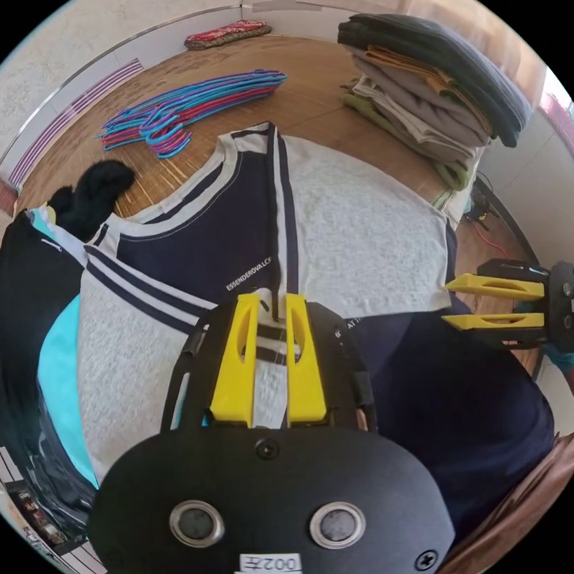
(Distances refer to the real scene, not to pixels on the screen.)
What is the direct line distance between point (295, 379) and point (404, 344)?

~18.6 cm

Assess if point (257, 221) is at a larger distance from the camera than point (165, 357).

Yes

Find the distance between point (295, 379) and the camera.

The depth is 7.1 cm.

How far does point (404, 344) lie from the point of view of this shot?

Close to 19.9 cm.

